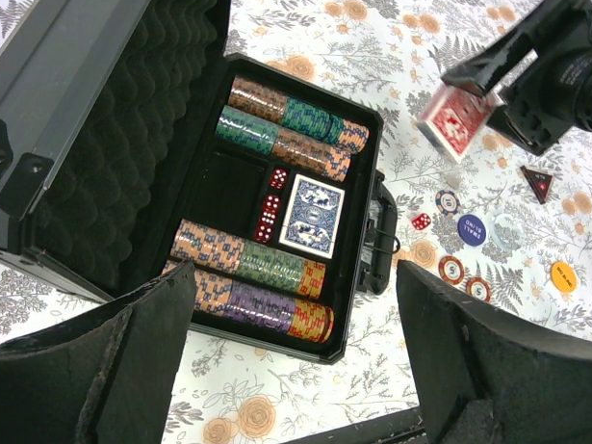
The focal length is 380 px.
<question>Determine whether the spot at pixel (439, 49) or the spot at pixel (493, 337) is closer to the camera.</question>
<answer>spot at pixel (493, 337)</answer>
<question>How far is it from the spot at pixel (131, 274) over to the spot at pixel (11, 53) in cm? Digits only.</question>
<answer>21.2</answer>
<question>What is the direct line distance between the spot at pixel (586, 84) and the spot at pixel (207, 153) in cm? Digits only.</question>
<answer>35.1</answer>
